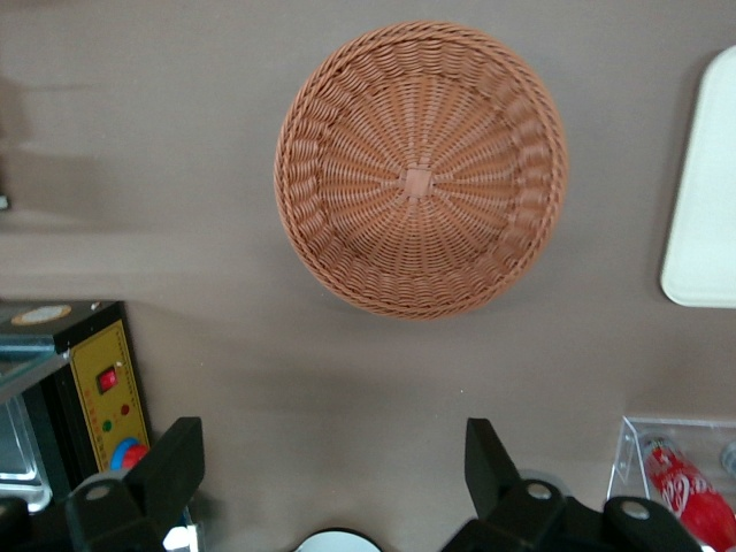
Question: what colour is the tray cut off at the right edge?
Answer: White

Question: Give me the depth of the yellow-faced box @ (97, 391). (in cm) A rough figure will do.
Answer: 53 cm

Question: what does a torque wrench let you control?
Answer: How tightly a bolt is turned

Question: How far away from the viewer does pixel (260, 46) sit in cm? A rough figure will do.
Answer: 48 cm

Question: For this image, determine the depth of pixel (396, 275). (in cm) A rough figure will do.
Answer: 52 cm

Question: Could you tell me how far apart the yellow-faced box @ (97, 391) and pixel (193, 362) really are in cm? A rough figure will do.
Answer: 12 cm

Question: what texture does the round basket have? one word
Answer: Woven

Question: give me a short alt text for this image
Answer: Overhead view of a round basket on a grey surface, with a yellow-fronted appliance, a white tray and a red bottle around it.

